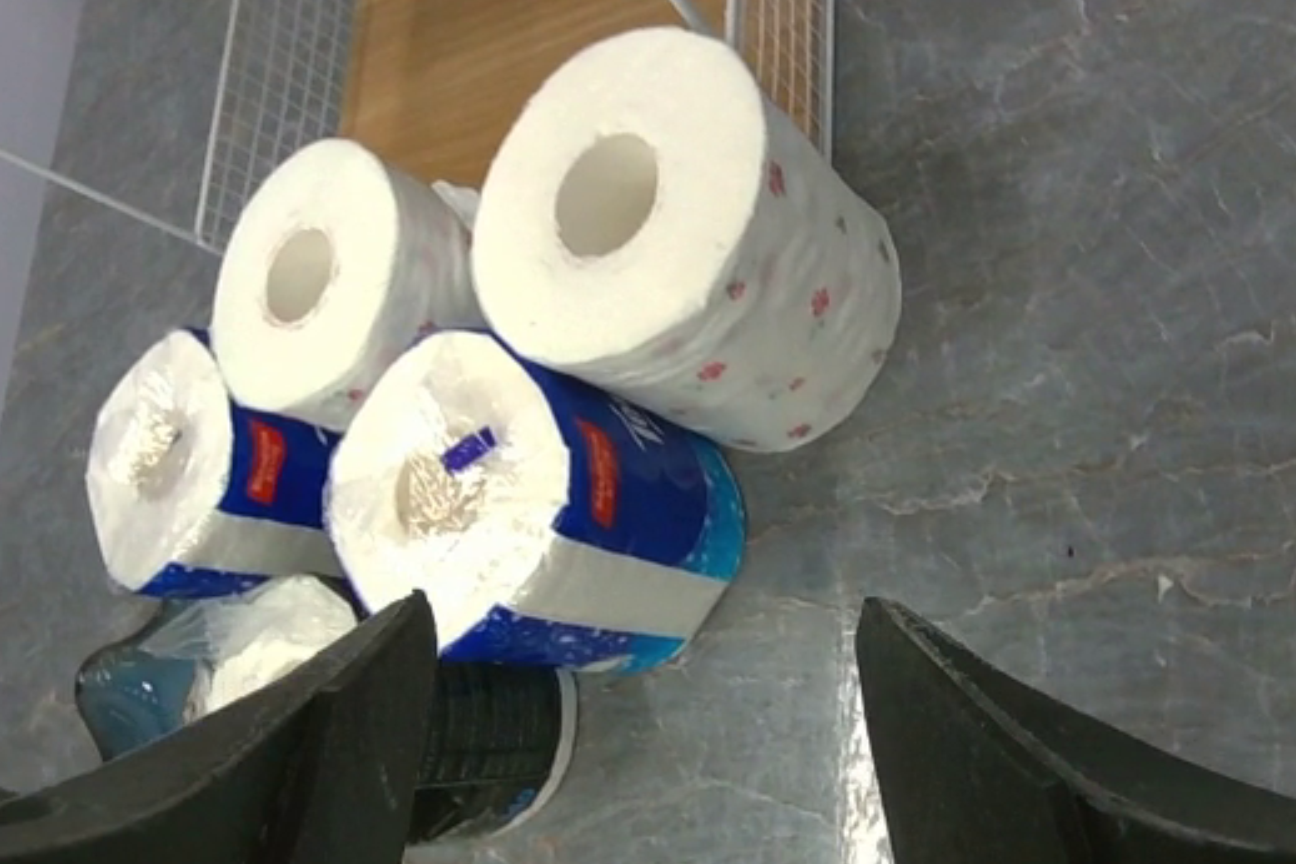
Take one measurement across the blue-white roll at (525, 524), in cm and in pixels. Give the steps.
True span ≈ 14.5 cm
Edges: (345, 437), (707, 612)
Span in the image = √((707 − 345)² + (612 − 437)²) = 402 px
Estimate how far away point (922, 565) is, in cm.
33.7
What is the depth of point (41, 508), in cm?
68.3
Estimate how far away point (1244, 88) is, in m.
0.309
